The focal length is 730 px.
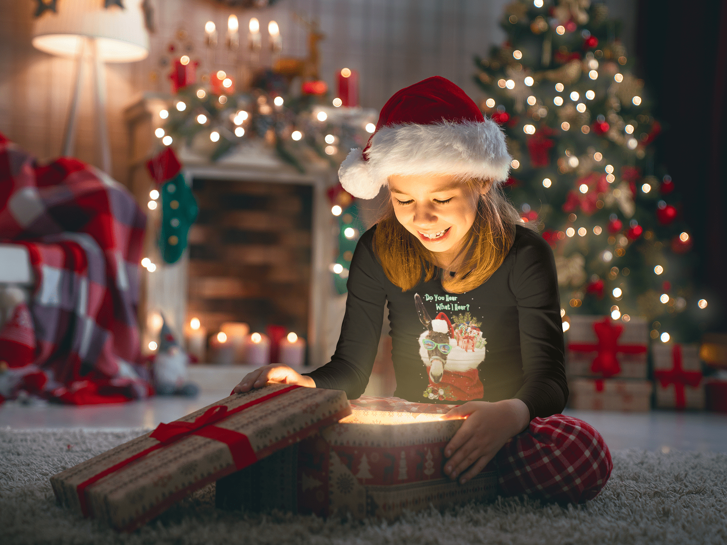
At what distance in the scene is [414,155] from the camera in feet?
3.44

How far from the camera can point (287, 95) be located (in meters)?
2.90

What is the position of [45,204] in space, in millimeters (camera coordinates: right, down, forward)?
(-1116, -239, 2552)

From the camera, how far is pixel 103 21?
8.95ft

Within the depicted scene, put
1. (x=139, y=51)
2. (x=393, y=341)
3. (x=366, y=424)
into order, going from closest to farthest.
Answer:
(x=366, y=424) < (x=393, y=341) < (x=139, y=51)

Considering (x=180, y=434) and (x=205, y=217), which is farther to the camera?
(x=205, y=217)

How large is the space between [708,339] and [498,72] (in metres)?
1.44

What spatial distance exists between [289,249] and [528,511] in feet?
7.18

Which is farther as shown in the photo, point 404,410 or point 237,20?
point 237,20

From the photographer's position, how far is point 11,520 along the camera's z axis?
33.5 inches

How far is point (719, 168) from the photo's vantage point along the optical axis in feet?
10.3

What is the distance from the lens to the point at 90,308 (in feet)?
7.84

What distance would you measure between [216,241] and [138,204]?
1.13 ft

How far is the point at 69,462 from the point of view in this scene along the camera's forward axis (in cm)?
124

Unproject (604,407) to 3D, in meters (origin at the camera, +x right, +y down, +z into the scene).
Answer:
(0.78, 0.44, 2.40)

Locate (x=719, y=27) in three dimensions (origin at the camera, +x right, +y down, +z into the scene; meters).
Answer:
(1.52, -1.04, 3.16)

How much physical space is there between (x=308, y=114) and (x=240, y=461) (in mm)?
2178

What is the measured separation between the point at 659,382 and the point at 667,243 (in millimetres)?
723

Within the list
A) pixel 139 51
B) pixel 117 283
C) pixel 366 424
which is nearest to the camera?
pixel 366 424

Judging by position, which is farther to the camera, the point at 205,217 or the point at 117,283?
the point at 205,217

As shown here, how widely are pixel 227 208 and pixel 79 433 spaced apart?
5.17 feet

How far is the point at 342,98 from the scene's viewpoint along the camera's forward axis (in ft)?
10.0

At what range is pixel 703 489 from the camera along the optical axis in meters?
1.16
